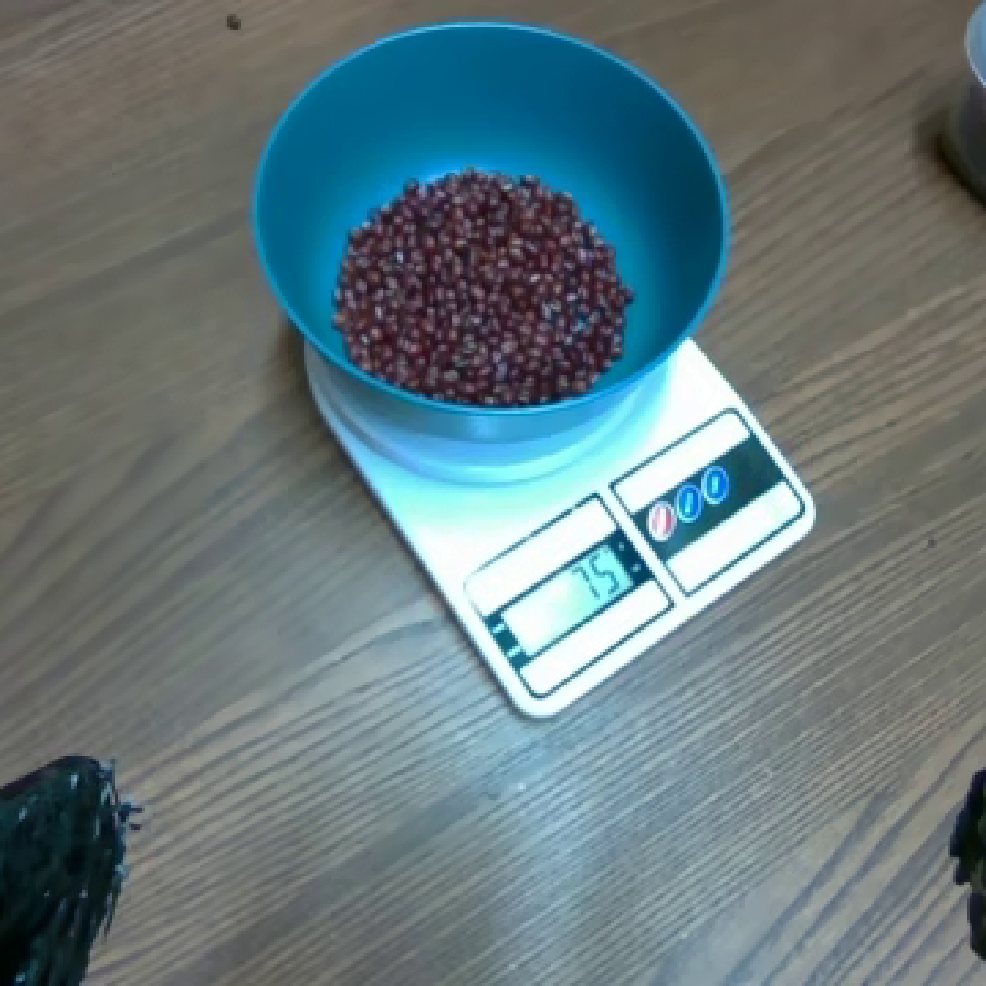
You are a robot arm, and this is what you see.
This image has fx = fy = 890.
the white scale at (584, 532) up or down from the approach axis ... down
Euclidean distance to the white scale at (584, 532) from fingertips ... 0.262 meters
